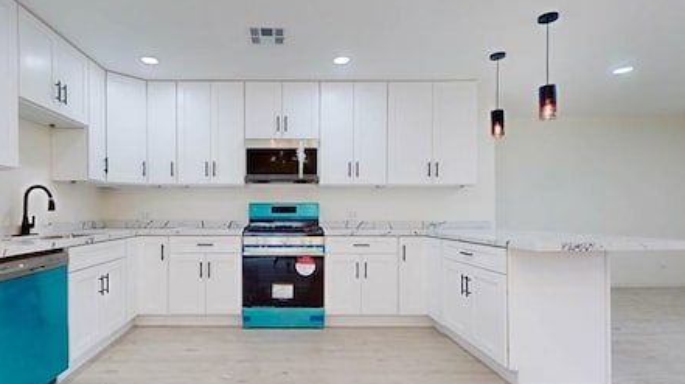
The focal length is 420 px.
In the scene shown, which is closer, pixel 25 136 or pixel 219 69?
pixel 25 136

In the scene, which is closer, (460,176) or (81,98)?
(81,98)

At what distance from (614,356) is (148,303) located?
3793 millimetres

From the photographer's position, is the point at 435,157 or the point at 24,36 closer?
the point at 24,36

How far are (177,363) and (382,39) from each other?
9.22 feet

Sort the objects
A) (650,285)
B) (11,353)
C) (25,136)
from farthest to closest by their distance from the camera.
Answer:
(650,285), (25,136), (11,353)

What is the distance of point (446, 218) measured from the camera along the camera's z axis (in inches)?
181

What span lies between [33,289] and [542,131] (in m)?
6.27

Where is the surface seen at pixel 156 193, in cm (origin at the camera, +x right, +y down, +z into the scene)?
(-202, 2, 427)

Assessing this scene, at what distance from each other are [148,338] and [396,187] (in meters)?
2.81

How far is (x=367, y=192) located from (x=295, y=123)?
3.52 feet

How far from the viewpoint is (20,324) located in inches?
74.7

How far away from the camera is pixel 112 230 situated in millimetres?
3775

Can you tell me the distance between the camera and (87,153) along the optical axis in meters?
3.36

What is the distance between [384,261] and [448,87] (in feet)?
6.10

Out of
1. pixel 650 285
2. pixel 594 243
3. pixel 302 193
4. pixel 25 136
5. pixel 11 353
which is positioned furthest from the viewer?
pixel 650 285

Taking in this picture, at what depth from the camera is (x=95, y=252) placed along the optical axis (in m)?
2.79

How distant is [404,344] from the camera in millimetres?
3421

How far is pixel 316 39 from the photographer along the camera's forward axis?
10.5 ft

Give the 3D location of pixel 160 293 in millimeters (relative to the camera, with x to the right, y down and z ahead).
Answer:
(-1699, 939, 3655)

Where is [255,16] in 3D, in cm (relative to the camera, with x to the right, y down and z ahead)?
(-59, -116, 278)

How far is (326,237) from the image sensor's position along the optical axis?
387cm

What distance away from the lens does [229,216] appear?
4376 millimetres
